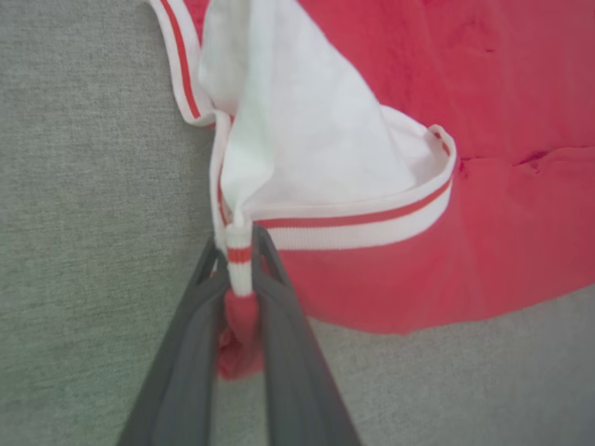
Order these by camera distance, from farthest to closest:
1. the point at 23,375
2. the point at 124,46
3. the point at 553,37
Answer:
1. the point at 553,37
2. the point at 124,46
3. the point at 23,375

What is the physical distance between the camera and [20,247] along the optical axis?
102 mm

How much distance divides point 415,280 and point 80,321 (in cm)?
15.3

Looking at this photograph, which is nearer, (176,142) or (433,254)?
(176,142)

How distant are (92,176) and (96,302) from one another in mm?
50

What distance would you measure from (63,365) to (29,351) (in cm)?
1.3

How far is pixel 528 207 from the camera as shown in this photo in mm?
210

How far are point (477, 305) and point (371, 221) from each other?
4.35 inches

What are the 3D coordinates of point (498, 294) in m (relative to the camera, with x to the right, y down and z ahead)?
(0.116, 0.041, 0.196)

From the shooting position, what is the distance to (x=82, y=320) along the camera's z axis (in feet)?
0.35

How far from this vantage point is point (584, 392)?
0.773ft

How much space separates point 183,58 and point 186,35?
0.45 inches

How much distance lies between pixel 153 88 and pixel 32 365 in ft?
0.40

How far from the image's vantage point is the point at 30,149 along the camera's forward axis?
0.11 metres

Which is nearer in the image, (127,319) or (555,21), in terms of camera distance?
(127,319)

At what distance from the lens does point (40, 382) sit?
0.330ft

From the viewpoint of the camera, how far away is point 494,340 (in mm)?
194

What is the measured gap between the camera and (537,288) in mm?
210

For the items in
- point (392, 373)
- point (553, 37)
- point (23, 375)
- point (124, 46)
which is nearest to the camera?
point (23, 375)

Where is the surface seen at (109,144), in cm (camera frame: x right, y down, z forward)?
(-7.8, -3.3, 11.9)

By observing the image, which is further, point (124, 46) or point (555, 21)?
point (555, 21)

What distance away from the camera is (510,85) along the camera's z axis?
0.23m

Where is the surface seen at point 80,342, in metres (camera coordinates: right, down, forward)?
(-0.081, 0.045, 0.107)
